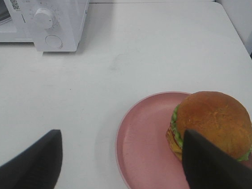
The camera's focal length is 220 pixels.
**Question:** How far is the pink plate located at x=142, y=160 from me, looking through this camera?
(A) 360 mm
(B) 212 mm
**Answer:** A

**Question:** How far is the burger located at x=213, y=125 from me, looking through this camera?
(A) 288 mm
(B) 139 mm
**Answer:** A

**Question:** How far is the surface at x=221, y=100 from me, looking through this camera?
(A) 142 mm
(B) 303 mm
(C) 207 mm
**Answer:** B

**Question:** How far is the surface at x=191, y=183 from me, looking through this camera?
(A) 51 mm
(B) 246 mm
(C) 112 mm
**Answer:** C

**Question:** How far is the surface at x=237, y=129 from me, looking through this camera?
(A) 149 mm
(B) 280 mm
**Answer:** B

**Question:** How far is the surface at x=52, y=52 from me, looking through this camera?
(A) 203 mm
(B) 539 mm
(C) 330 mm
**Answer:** B

